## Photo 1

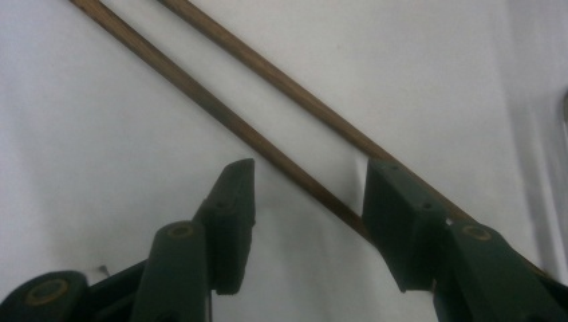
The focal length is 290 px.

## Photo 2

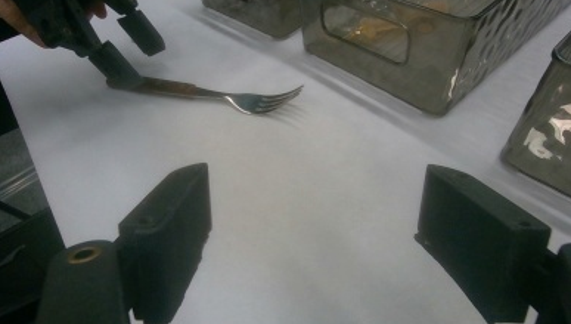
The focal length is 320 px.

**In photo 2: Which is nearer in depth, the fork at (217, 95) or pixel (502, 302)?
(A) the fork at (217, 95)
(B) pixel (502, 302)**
B

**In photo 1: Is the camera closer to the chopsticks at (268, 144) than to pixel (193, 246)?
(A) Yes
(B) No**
B

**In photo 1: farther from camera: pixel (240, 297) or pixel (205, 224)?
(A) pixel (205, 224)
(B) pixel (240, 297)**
B

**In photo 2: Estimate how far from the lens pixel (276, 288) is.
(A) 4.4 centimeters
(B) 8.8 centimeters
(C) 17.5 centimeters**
C

